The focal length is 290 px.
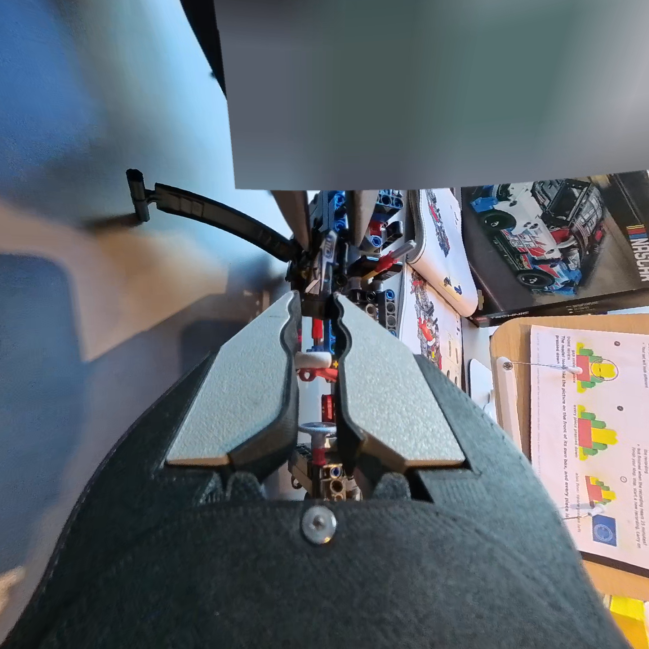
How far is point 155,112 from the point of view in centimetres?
18.5

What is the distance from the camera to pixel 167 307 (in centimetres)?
17.3

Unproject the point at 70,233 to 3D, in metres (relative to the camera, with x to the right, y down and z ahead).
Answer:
(-0.130, -0.047, 0.144)

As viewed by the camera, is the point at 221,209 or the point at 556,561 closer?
the point at 556,561

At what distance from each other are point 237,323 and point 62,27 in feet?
0.62

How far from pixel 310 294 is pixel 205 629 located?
116mm

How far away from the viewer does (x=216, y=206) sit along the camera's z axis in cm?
15.7

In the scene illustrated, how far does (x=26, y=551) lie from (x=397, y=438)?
0.16m

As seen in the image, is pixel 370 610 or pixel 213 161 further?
pixel 213 161

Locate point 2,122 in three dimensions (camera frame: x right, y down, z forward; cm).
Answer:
(-15.2, -9.5, 13.2)

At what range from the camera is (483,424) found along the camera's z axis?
0.07 meters

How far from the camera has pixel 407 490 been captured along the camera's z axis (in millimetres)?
59

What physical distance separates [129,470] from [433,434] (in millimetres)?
68

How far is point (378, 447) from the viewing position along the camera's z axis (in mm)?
67

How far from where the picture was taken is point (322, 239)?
5.84 inches

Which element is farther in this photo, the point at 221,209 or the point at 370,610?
the point at 221,209

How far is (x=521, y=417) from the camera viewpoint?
0.41m
